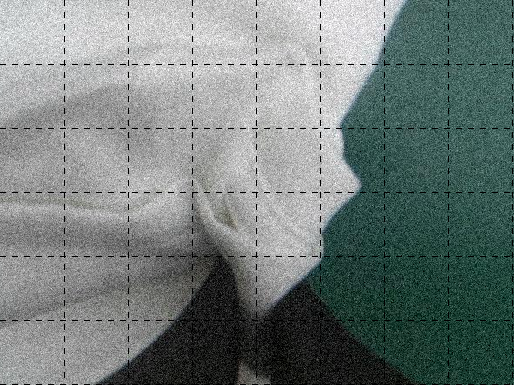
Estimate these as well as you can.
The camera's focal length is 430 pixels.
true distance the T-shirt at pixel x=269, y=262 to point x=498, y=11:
4.0in
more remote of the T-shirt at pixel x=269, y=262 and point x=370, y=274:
point x=370, y=274
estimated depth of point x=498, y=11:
5.0in
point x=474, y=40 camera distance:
5.1in
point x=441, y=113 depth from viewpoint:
5.4in
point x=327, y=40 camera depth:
4.8in
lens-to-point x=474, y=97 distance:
5.4in
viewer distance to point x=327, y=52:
4.9in
